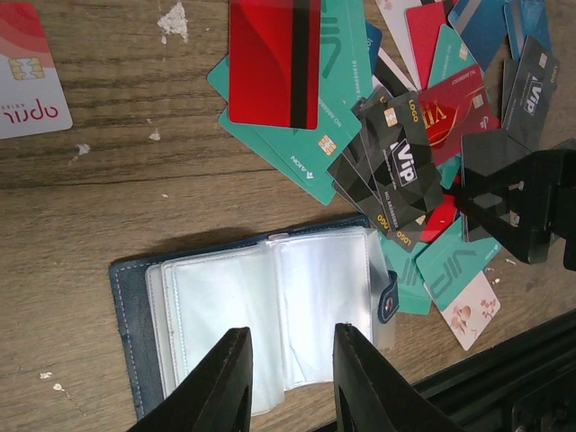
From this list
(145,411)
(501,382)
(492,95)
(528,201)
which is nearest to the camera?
(145,411)

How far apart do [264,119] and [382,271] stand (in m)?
0.117

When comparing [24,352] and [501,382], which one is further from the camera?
[501,382]

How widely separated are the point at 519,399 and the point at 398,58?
0.322 metres

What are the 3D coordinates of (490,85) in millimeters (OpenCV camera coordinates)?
(161, -108, 282)

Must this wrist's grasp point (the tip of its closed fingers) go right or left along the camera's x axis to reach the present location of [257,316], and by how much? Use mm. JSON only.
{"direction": "left", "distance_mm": 19}

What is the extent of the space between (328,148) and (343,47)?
64 mm

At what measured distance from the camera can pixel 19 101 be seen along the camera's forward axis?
0.153m

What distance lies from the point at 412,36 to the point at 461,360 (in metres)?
0.263

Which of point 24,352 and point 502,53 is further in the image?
point 502,53

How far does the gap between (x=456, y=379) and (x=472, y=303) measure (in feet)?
0.227

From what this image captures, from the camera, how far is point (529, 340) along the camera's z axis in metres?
0.344

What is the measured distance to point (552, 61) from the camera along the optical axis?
31.1 centimetres

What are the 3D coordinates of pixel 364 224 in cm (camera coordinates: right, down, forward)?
(4.8, 0.4, 23.6)

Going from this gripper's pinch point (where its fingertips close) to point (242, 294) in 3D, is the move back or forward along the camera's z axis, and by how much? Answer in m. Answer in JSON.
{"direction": "forward", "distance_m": 0.094}

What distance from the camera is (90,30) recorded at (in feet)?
0.528

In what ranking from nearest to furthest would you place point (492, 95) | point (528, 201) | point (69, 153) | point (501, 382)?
point (69, 153)
point (528, 201)
point (492, 95)
point (501, 382)

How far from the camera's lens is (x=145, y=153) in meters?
0.177

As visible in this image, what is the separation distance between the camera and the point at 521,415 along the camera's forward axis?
0.328 meters

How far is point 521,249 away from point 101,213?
0.779 feet

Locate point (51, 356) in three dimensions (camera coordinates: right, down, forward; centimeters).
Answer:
(-11.6, 6.6, 16.8)

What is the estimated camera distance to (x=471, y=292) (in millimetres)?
292

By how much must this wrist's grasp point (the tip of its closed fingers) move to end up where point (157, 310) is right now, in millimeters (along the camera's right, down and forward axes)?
(-67, 10, 77)

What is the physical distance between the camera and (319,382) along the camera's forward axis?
9.37 inches

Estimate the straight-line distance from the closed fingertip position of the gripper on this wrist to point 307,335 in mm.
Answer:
125

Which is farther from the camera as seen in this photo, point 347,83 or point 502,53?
point 502,53

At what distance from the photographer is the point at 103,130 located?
0.550 ft
